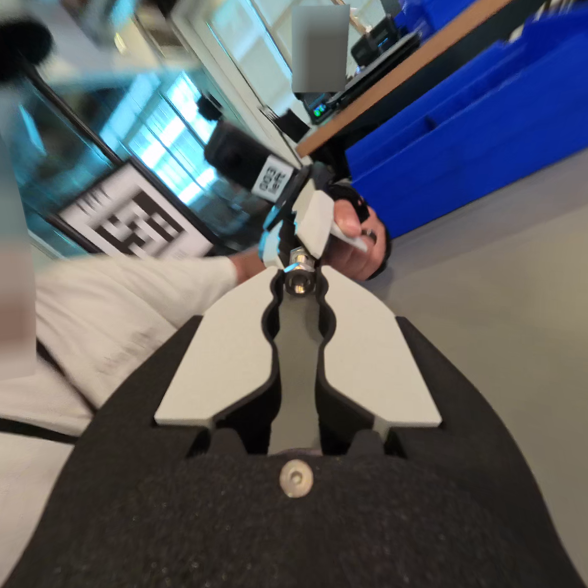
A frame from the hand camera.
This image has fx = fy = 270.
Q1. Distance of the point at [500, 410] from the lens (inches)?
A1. 6.5 in.

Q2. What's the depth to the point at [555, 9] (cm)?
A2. 72.6 cm.

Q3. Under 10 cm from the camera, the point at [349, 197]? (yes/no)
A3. No.

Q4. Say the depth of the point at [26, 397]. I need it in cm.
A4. 33.0 cm.

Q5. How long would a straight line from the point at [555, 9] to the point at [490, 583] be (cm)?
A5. 128.5 cm.

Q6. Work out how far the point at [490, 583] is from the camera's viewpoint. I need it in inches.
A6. 1.5 in.

